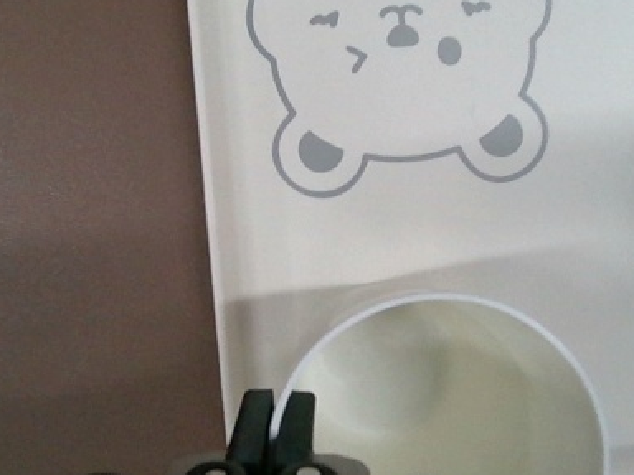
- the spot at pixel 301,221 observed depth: 22 cm
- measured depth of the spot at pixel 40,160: 22 cm
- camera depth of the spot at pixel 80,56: 22 cm
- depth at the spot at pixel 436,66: 22 cm
